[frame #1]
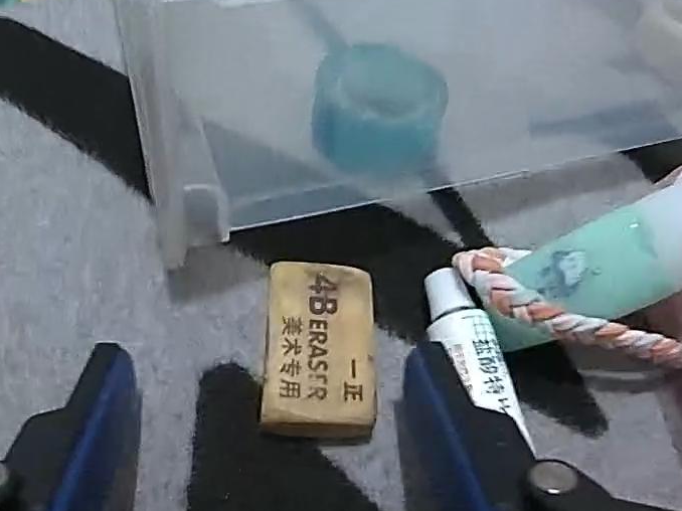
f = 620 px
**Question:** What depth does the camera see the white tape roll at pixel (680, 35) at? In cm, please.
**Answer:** 14.8 cm

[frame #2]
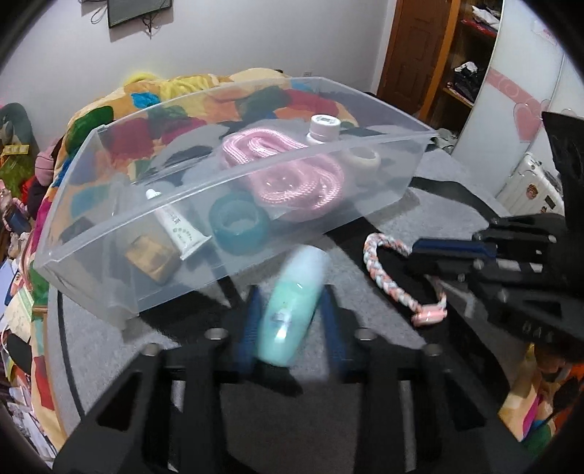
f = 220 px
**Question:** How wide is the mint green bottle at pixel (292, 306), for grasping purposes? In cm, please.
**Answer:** 2.4 cm

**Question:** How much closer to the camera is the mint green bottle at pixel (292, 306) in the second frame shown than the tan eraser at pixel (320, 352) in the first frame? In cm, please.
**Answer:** 2.2 cm

